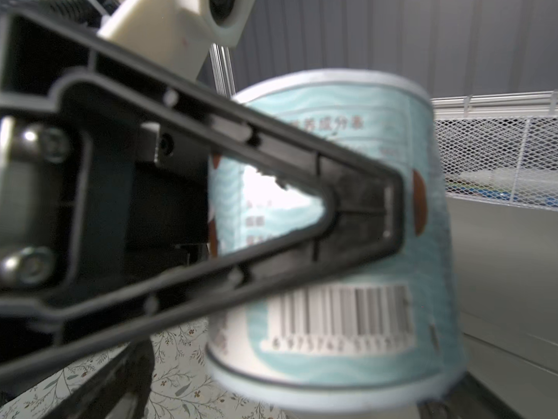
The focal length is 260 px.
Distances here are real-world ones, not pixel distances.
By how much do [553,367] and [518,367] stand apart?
0.018m

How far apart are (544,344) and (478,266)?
0.074 meters

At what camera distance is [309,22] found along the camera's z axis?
568 millimetres

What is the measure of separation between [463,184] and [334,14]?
40.1cm

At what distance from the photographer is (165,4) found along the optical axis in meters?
0.096

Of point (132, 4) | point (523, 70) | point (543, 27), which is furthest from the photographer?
point (523, 70)

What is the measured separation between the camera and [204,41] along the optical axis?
11.6cm

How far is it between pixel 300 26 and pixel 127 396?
68.3 centimetres

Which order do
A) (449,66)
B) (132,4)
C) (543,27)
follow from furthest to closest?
(449,66) → (543,27) → (132,4)

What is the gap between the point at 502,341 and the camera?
0.590 ft

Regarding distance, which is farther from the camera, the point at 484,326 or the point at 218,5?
the point at 484,326

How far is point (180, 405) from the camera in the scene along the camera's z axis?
520mm

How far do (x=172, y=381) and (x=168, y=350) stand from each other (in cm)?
8.6

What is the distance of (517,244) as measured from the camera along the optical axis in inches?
9.76

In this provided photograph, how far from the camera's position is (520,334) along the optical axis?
0.170 m

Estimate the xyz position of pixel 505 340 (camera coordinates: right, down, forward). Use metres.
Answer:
(0.156, 0.084, 0.178)

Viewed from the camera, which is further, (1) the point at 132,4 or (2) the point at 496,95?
(2) the point at 496,95

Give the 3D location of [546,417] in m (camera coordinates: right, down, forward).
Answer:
(0.183, 0.132, 0.178)

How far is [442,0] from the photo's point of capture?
39.4cm

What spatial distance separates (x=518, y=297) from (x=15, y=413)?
867 mm

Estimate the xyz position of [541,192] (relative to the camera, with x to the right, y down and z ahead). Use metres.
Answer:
(0.328, -0.020, 0.318)

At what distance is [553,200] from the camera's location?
1.002 feet

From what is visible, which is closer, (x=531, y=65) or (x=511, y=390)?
(x=511, y=390)
